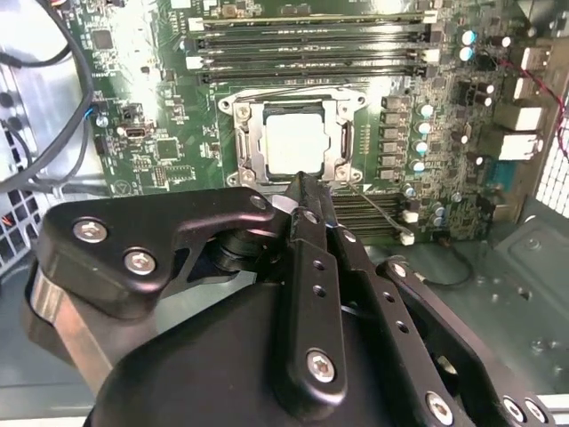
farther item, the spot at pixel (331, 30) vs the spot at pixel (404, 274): the spot at pixel (331, 30)
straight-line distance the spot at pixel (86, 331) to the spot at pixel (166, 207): 0.03 m
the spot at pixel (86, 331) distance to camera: 0.07 m
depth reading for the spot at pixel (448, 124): 0.26 m
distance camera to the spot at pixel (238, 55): 0.23 m
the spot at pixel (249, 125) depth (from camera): 0.25 m
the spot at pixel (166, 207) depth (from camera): 0.09 m
